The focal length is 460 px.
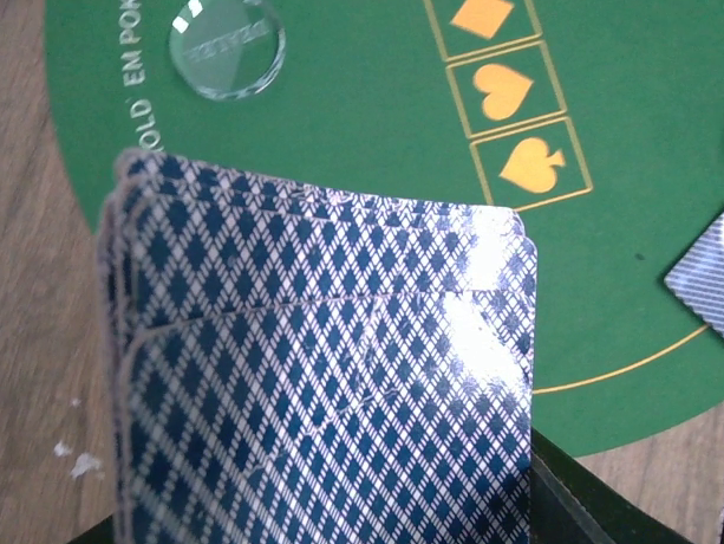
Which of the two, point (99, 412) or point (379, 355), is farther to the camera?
point (99, 412)

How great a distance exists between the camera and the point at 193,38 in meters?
0.258

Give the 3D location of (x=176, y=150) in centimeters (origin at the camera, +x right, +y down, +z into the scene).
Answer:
(-10.1, -6.6, 25.4)

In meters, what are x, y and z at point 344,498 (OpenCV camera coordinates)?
(-0.003, 0.033, 0.067)

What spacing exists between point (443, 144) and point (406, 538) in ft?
0.699

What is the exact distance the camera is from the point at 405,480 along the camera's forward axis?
0.235 feet

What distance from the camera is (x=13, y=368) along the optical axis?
24.8 centimetres

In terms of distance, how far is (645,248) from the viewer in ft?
0.791

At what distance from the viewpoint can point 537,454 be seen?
7.3 centimetres

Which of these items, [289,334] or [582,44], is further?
[582,44]

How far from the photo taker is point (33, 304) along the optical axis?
0.251 meters

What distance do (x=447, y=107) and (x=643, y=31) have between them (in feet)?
0.389

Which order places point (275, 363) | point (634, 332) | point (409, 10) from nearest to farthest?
point (275, 363), point (634, 332), point (409, 10)

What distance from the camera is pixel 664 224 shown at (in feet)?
0.794

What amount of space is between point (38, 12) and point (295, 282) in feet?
1.012

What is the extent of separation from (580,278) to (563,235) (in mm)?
24

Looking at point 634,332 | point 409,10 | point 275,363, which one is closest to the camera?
point 275,363

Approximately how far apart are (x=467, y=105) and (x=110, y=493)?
279mm

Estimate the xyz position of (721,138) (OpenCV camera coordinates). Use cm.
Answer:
(19.6, -7.2, 24.5)

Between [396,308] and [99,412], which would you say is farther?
[99,412]

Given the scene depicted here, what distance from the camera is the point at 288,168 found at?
25.1 cm

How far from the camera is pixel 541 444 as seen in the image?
0.076m

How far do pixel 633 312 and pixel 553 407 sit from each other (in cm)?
6.6
